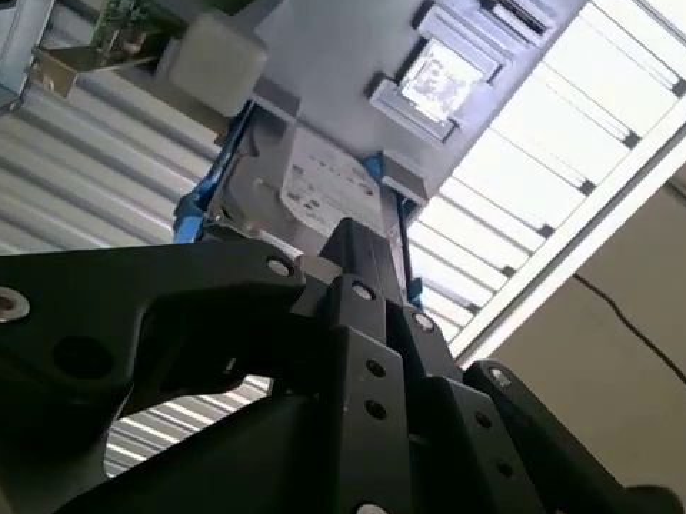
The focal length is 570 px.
- Depth reading at the surface at (185,144)?
- 36.6cm
- Depth reading at the surface at (438,379)?
- 10.0cm
- Depth reading at the surface at (157,271)?
- 9.2cm
- Depth reading at the surface at (332,2)?
- 31.5cm
- Depth reading at the surface at (389,371)?
- 9.2cm
- Depth reading at the surface at (588,74)?
- 34.3cm
- What's the z-distance of the surface at (640,416) from the camera?
- 158.8cm
